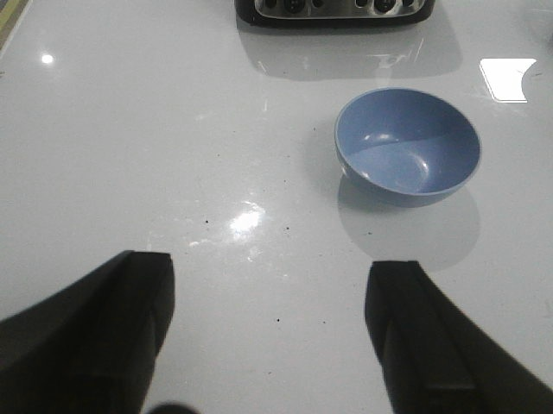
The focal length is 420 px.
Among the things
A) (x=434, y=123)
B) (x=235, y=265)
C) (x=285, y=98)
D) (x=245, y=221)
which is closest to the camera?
(x=235, y=265)

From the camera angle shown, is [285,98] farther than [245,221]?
Yes

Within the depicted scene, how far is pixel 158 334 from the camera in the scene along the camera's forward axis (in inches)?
3.88

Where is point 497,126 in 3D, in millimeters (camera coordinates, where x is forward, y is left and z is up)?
(478, -246, 69)

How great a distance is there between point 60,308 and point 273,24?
540mm

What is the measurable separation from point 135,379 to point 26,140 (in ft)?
1.529

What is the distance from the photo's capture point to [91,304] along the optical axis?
0.282 feet

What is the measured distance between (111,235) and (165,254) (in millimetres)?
315

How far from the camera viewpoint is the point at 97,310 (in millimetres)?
87

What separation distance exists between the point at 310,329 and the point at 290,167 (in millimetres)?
168

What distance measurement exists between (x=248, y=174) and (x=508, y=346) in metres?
0.274

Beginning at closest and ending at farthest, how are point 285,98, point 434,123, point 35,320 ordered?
point 35,320
point 434,123
point 285,98

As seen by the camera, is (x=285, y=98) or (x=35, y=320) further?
(x=285, y=98)

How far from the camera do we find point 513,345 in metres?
0.339

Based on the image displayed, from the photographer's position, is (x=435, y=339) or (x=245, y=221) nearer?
(x=435, y=339)

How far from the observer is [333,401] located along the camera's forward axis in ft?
1.036

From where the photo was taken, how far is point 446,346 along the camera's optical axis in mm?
80

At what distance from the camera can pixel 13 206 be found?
416 millimetres

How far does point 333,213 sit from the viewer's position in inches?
16.19

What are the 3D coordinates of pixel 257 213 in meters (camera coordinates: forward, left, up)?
(0.411, 0.019, -0.025)

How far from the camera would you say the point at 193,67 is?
0.538 meters

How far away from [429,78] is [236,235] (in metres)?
0.317

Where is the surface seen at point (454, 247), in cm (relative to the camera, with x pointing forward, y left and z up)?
(38.9, -16.2, -5.5)
